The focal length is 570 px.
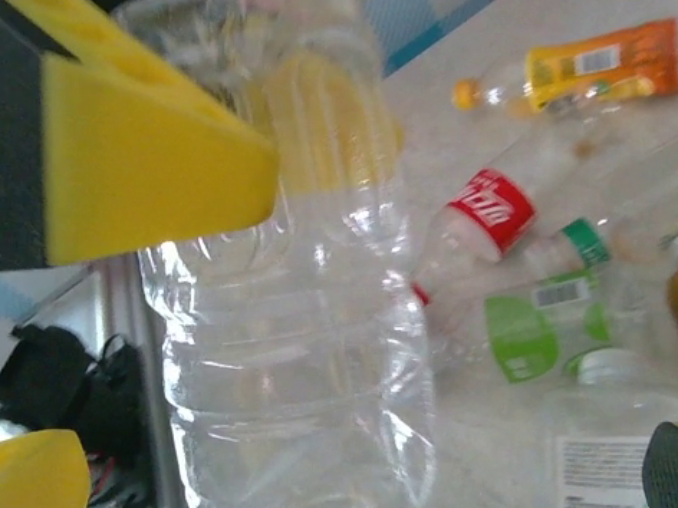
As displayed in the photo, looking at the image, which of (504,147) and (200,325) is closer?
(200,325)

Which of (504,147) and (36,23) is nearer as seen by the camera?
(36,23)

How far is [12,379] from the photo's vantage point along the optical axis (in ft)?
1.497

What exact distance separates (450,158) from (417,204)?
6.3cm

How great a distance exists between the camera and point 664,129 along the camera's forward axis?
1.515 feet

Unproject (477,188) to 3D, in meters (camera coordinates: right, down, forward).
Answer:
(0.109, -0.052, 0.440)

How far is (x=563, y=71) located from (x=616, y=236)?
0.540 feet

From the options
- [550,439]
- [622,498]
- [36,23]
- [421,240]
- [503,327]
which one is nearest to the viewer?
[36,23]

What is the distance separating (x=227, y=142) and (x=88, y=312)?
70.6cm

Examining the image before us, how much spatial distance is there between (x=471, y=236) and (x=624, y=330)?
127 millimetres

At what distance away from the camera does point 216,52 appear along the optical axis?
0.356ft

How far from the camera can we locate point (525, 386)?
39.0cm

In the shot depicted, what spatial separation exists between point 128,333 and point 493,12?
59.0 cm

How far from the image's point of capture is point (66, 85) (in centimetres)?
8.7

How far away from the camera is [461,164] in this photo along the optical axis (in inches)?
21.96

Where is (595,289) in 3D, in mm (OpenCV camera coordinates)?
(159, 22, 344)

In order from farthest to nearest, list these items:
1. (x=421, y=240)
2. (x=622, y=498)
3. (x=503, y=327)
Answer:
(x=421, y=240)
(x=503, y=327)
(x=622, y=498)

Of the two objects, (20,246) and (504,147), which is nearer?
(20,246)

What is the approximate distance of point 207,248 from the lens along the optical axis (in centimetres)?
11.7

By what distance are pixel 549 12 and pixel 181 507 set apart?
0.639 metres

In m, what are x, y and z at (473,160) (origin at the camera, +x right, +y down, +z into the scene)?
(0.133, -0.093, 0.554)

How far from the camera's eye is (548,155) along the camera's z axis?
0.509m

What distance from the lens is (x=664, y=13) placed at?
546mm
